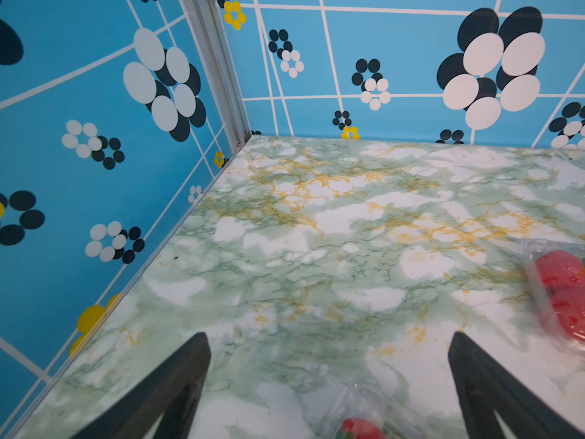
<question>What is the distance between the surface at column 332, row 331 and the surface at column 417, row 161, measured point to point? Round it.</question>
<answer>29 cm</answer>
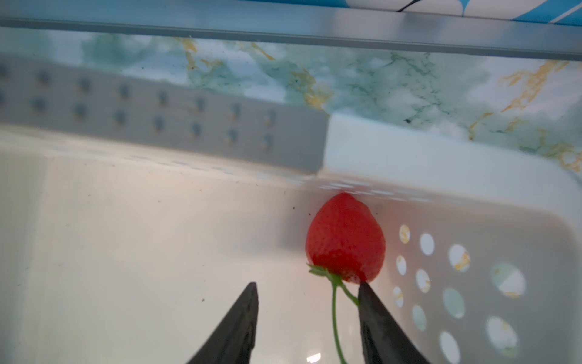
<question>What is the distance between the surface at column 343, row 32 and the surface at column 297, row 284, measured point to point? Round it.</question>
<answer>15 cm</answer>
